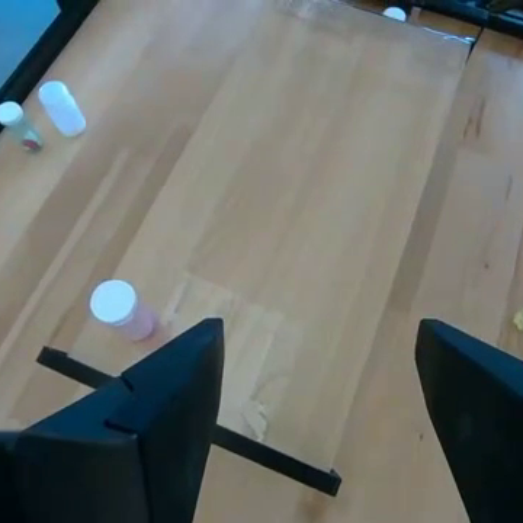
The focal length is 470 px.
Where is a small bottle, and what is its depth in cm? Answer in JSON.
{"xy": [60, 103], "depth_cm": 52.1}
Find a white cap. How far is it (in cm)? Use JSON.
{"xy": [115, 298], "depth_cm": 27.9}
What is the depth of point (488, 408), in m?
0.075
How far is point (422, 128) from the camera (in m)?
0.403
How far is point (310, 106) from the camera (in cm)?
40.9
